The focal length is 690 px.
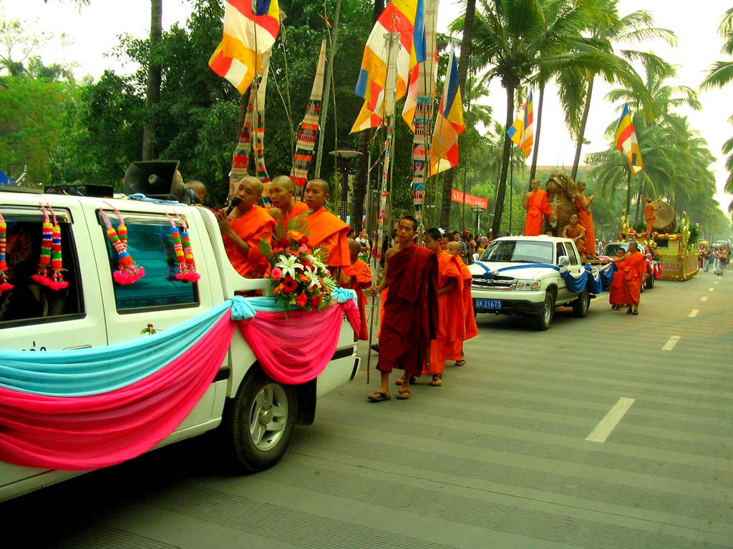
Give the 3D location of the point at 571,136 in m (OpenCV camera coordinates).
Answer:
(8.41, -5.68, 28.48)

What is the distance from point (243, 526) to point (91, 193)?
212 centimetres

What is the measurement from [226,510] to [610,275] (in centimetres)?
1444

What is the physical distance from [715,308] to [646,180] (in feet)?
134

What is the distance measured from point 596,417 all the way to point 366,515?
3.35 meters

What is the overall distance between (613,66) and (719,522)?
66.2 ft

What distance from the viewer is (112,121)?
822 inches

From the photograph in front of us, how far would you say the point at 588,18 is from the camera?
2253 centimetres

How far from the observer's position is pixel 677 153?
5984 centimetres

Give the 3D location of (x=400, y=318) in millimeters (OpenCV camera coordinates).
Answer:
(353, 457, 7211)

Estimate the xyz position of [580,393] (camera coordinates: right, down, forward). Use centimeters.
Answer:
(237, 132, 771)

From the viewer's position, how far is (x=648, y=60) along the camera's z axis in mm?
30078

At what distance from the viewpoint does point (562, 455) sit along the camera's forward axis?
545 cm

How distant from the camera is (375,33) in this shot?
9.61 m

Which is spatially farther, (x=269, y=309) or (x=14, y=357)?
(x=269, y=309)

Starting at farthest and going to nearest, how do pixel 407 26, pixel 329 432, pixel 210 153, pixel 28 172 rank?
pixel 28 172 > pixel 210 153 > pixel 407 26 > pixel 329 432

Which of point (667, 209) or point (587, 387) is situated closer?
point (587, 387)

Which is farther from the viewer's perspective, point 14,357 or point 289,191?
point 289,191

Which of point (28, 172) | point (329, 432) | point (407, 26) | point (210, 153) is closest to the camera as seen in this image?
point (329, 432)

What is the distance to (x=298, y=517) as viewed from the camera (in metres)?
4.10

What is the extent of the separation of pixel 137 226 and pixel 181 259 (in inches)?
12.7

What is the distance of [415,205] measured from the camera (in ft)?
31.9

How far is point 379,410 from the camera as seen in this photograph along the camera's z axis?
686 cm
